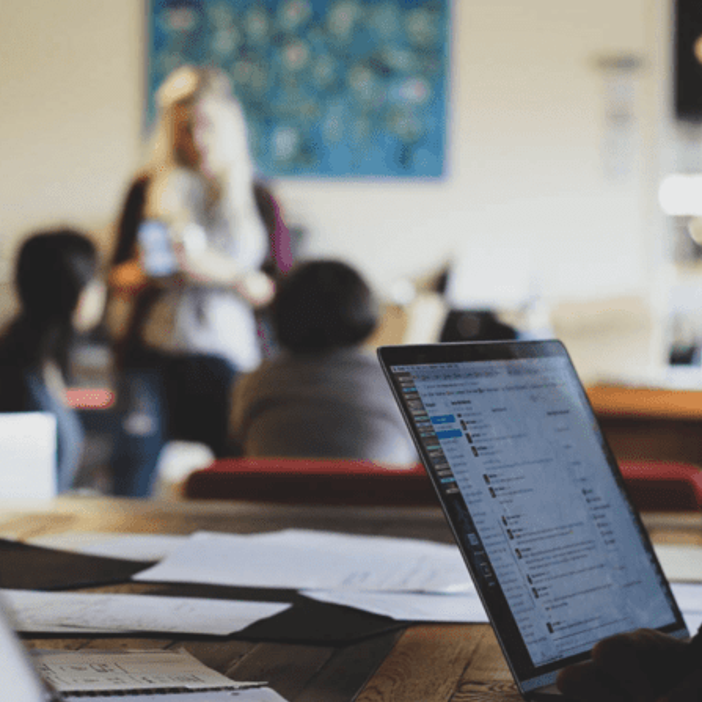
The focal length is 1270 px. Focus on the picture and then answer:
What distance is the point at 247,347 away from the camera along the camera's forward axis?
3.68m

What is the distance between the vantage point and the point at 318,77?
6.36 meters

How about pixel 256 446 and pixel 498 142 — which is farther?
pixel 498 142

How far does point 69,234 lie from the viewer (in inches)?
148

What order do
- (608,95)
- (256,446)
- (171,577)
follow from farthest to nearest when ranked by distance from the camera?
(608,95)
(256,446)
(171,577)

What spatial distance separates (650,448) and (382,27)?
368cm

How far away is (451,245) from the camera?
619 centimetres

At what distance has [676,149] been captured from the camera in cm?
613

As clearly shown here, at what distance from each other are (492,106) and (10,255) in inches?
100

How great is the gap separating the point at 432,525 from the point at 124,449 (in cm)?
239

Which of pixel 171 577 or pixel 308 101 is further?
pixel 308 101

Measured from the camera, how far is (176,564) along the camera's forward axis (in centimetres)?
130

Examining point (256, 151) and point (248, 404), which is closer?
point (248, 404)

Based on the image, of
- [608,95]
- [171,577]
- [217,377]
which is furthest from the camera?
[608,95]

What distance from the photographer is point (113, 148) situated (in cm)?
653

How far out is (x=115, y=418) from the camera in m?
3.91

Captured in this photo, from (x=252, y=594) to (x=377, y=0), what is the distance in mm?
5449

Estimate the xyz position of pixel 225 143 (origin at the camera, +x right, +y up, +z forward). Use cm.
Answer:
(-36, 59, 366)

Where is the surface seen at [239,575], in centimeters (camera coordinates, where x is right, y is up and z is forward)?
(-11, -22, 126)

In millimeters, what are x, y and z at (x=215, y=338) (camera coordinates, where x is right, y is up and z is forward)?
(-376, 35, 3577)

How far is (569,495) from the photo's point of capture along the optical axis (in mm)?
907

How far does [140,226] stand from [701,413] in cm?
169

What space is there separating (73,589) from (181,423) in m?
2.54
